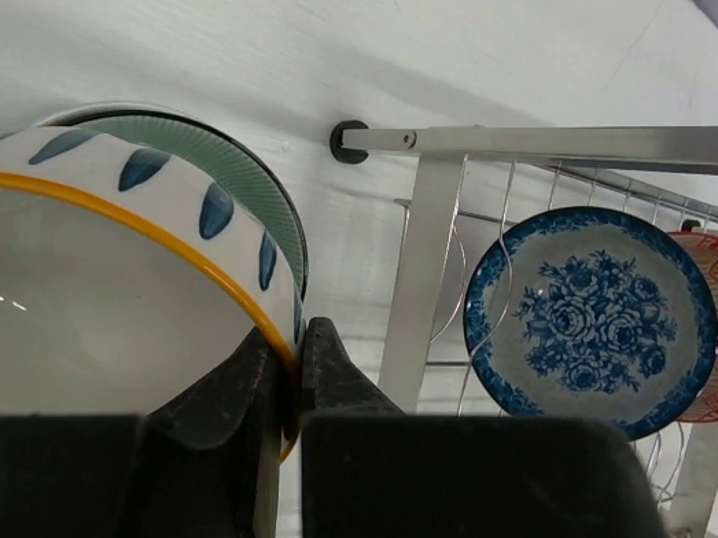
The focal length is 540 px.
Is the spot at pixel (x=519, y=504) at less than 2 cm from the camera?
no

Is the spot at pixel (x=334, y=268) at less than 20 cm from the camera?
no

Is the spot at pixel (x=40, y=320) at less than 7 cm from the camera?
no

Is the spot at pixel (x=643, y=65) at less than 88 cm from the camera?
yes

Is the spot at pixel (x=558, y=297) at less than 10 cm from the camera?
no

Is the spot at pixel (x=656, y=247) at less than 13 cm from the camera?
no

